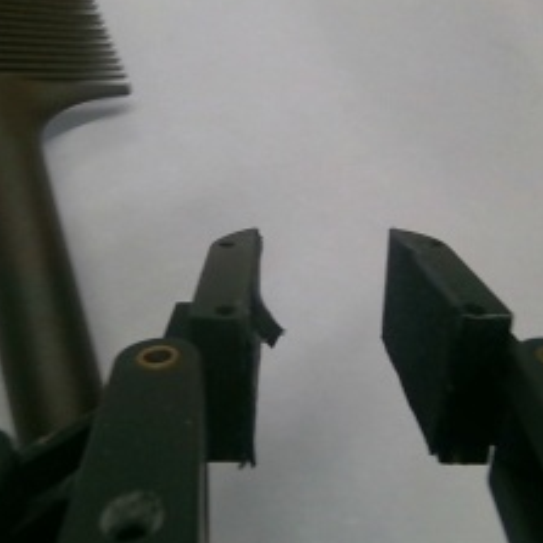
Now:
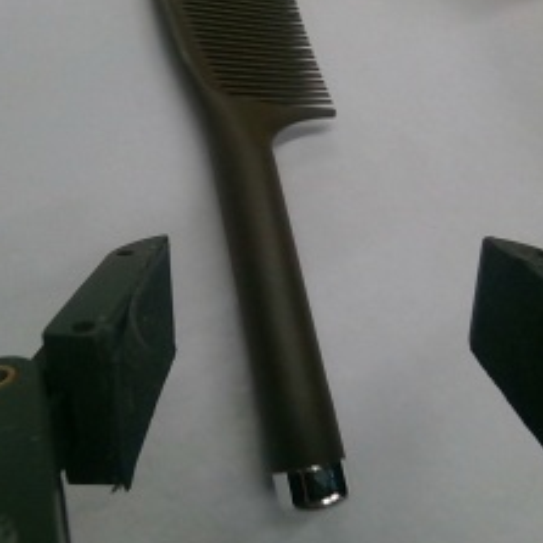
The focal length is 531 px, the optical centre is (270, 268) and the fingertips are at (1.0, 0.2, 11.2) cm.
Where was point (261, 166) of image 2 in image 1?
[20, 159]
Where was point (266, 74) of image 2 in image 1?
[35, 44]
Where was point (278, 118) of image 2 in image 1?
[51, 98]
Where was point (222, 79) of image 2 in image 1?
out of view
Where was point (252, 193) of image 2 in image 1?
[7, 193]
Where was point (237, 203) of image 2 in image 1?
out of view
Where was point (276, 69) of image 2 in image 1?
[49, 38]
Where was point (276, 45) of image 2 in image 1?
[50, 8]
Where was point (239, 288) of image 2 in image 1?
out of view
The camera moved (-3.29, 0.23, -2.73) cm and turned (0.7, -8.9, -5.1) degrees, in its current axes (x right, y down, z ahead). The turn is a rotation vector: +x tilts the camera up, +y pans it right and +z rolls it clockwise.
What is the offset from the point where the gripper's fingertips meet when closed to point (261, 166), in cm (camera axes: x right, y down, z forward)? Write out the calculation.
Same point in image 1: (20, 159)
Lens distortion: small
With the camera's turn undone = (20, 159) rotated by (-0.7, 8.9, 5.1) degrees = (125, 155)
Shift in x = 125 − 261 = -136 px
Pixels from centre = 125 − 270 = -145 px
Depth = (focal length × move right − pixels from centre × move ahead) ÷ shift = (531 × (-3.29) − (-145) × (-2.73)) ÷ (-136) = (-1746.99 − 395.85) ÷ (-136) = -2142.84 ÷ (-136) = 15.8 cm
Right of the camera = (x − centre x) × depth ÷ focal length = (261 − 270) × 15.8 ÷ 531 = -0.3 cm
Down from the camera = (y − centre y) × depth ÷ focal length = (166 − 268) × 15.8 ÷ 531 = -3.0 cm
Offset = (right, down, depth) − fingertips = (-0.3, -3.0, 15.8) − (1.0, 0.2, 11.2) = (-1.3, -3.2, 4.6) cm
Would the fingertips close on that exact spot? no
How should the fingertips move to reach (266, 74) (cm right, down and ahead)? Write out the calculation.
Same point in image 1: (35, 44)
Lens distortion: small
With the camera's turn undone = (35, 44) rotated by (-0.7, 8.9, 5.1) degrees = (148, 47)
Shift in x = 148 − 266 = -118 px
Pixels from centre = 148 − 270 = -122 px
Depth = (focal length × move right − pixels from centre × move ahead) ÷ shift = (531 × (-3.29) − (-122) × (-2.73)) ÷ (-118) = (-1746.99 − 333.06) ÷ (-118) = -2080.05 ÷ (-118) = 17.6 cm
Right of the camera = (x − centre x) × depth ÷ focal length = (266 − 270) × 17.6 ÷ 531 = -0.1 cm
Down from the camera = (y − centre y) × depth ÷ focal length = (74 − 268) × 17.6 ÷ 531 = -6.4 cm
Offset = (right, down, depth) − fingertips = (-0.1, -6.4, 17.6) − (1.0, 0.2, 11.2) = (-1.1, -6.6, 6.4) cm
Would the fingertips close on that exact spot? no
